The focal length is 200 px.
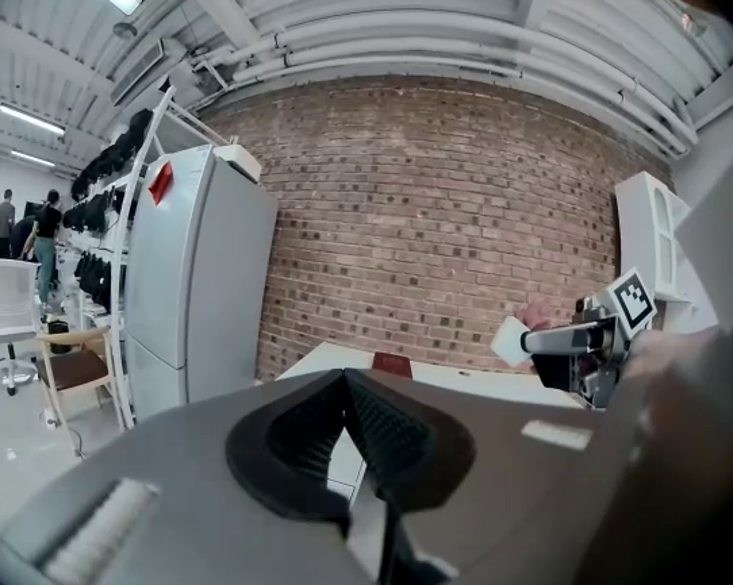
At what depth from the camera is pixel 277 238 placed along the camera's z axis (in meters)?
1.138

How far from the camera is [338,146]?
1066 millimetres

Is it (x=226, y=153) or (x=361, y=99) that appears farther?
(x=361, y=99)

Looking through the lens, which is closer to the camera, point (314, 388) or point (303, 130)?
point (314, 388)

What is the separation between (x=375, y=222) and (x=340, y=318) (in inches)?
21.94

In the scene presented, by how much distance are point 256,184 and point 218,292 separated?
54.4 cm

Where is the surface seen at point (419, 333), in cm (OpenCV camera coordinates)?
(27.8, 21.3, 105.4)

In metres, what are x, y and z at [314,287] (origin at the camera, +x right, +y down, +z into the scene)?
(-0.291, -0.028, 1.118)

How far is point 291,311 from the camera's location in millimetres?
1144

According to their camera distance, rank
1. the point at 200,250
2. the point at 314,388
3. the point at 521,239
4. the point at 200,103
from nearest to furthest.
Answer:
the point at 314,388 < the point at 200,250 < the point at 521,239 < the point at 200,103

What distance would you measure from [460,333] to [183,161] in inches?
58.51

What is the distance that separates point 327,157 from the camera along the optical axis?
107.8 cm

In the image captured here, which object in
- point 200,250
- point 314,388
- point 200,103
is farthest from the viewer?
point 200,103

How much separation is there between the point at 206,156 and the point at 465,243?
4.023 feet

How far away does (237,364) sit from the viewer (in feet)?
3.092

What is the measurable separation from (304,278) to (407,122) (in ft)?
3.797

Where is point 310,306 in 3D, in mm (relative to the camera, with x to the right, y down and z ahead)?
(-316, 80, 1126)

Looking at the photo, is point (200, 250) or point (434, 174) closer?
point (200, 250)

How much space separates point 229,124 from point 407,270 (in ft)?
6.266

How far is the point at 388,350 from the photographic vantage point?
3.539 ft

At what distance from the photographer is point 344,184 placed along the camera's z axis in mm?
1072

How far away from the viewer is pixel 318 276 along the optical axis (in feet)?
3.647

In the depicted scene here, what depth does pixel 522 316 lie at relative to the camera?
8.75 inches
